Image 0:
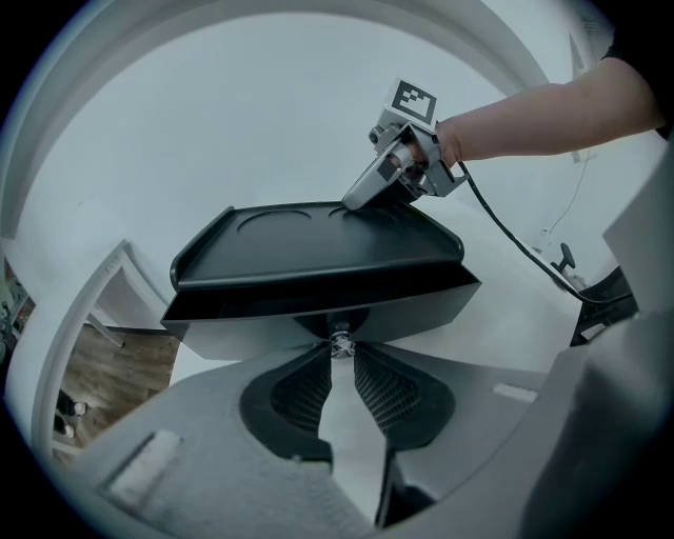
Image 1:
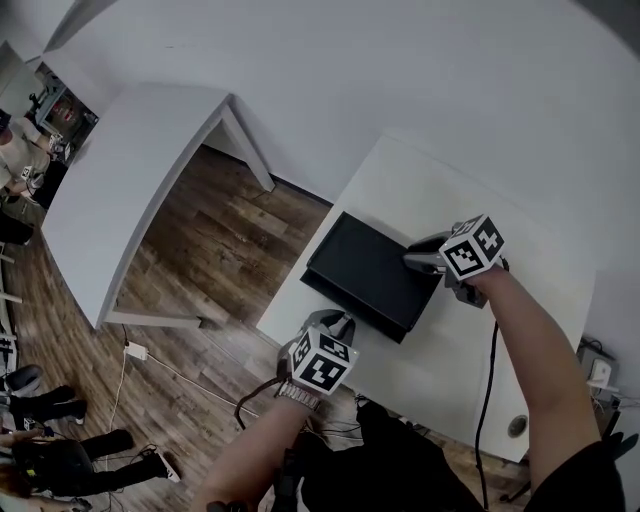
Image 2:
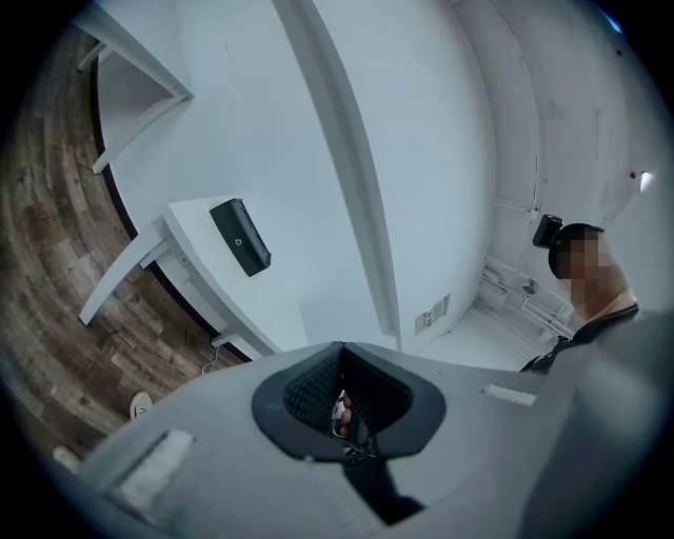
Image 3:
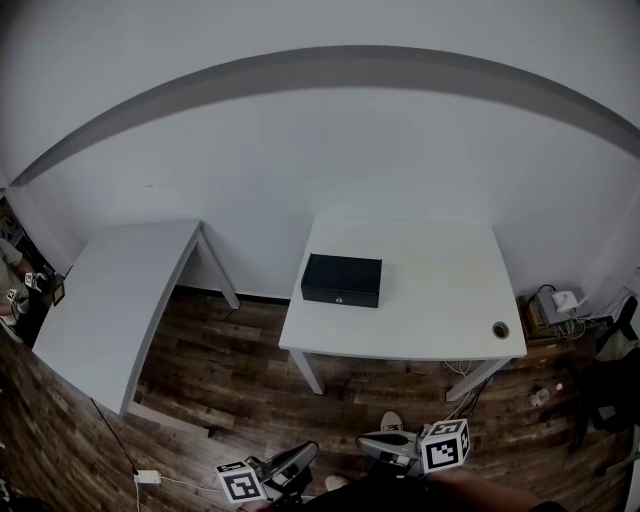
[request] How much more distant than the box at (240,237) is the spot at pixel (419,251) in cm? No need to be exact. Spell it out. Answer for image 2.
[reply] Sixty-two centimetres
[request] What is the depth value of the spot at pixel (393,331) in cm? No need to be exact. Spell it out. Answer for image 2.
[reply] One hundred fifty-one centimetres
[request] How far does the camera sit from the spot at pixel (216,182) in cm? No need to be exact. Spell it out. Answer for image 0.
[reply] Thirty-six centimetres
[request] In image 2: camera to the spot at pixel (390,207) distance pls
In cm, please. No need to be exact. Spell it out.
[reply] Eighty centimetres
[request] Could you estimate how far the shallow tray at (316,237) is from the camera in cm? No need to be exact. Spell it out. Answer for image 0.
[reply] Fourteen centimetres
